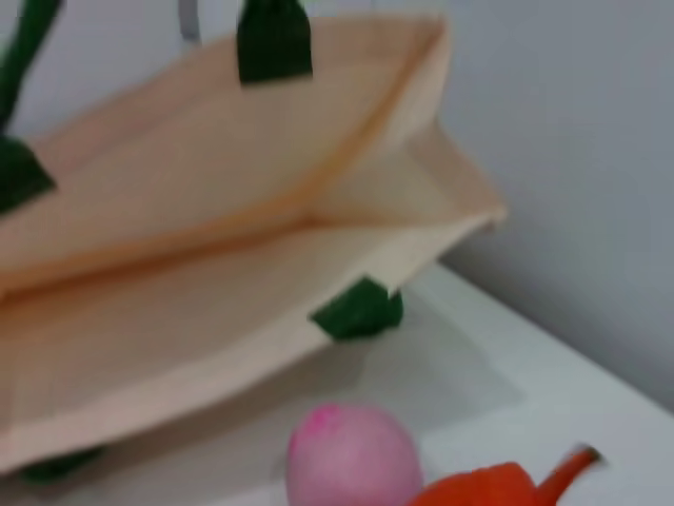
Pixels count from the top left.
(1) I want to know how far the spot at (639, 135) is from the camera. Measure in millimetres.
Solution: 377
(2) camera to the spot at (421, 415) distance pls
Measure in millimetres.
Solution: 366
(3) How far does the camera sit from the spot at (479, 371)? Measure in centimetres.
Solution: 39.9
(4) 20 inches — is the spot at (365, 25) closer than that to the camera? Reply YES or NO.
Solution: YES
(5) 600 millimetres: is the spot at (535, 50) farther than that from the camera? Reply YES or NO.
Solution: NO
